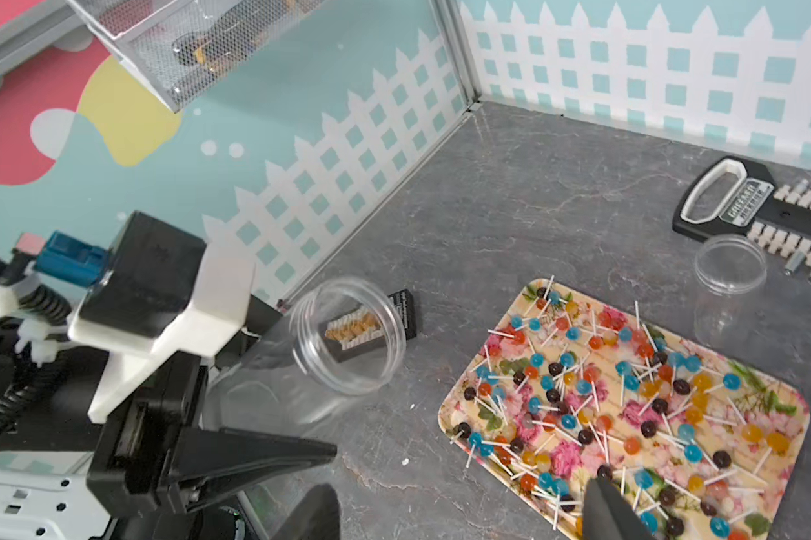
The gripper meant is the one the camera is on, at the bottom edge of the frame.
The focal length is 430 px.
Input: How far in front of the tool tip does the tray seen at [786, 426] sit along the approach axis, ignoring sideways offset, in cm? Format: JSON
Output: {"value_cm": 22.6}
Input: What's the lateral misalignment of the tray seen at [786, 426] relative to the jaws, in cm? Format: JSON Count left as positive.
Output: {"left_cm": -29.1}
